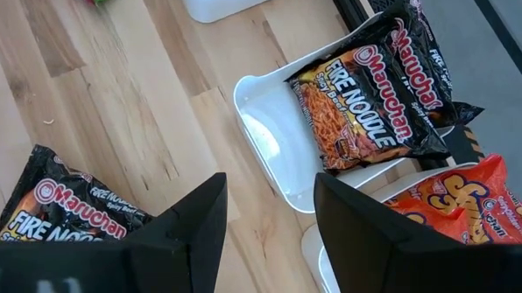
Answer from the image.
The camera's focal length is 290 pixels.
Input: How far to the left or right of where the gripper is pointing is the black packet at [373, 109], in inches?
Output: right 4.3 in
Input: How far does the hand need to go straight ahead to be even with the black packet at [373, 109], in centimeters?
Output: 17.0 cm
